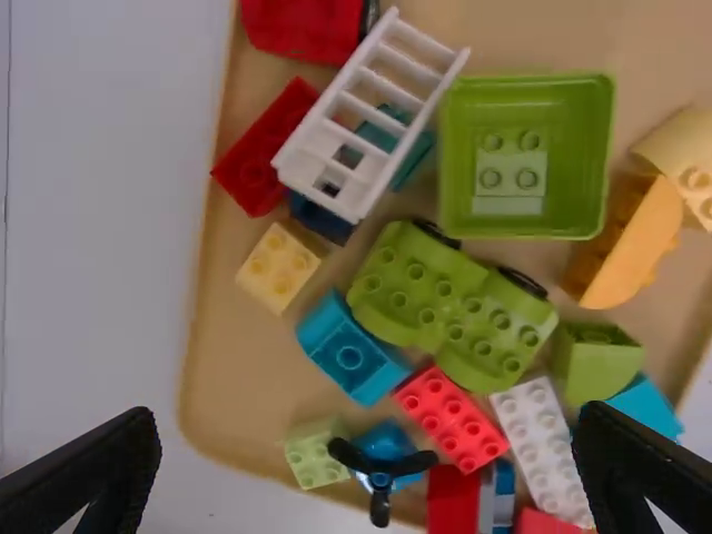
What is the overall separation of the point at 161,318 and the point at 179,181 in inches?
3.32

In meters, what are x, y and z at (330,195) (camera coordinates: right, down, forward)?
(-0.014, -0.030, 0.171)

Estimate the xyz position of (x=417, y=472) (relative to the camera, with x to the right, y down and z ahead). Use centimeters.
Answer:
(2.8, 11.0, 23.6)

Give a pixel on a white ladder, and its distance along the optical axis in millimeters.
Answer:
(369, 117), 176 millimeters

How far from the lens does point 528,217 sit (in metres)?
0.20

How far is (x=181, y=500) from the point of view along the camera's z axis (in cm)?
29.7

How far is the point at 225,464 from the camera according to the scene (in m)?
0.28

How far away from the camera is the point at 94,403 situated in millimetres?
289

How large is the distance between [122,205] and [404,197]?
16.4 centimetres

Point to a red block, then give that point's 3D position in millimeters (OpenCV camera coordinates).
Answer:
(258, 150), at (-52, -58, 209)

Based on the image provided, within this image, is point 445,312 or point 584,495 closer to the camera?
point 445,312

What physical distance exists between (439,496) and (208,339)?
16.1cm

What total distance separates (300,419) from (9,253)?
0.21 metres

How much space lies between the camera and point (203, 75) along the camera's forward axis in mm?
229

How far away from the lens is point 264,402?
0.859ft

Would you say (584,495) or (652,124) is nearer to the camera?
(652,124)

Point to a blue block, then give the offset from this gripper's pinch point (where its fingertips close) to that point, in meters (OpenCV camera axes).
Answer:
[645,411], offset (0.134, 0.033, 0.112)

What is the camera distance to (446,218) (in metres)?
0.18

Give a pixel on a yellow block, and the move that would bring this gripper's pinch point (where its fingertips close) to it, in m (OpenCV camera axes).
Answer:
(280, 268), offset (-0.043, -0.036, 0.124)

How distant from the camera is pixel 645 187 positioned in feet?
0.62

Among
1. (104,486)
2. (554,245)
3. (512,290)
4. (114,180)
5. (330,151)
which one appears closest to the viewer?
(104,486)
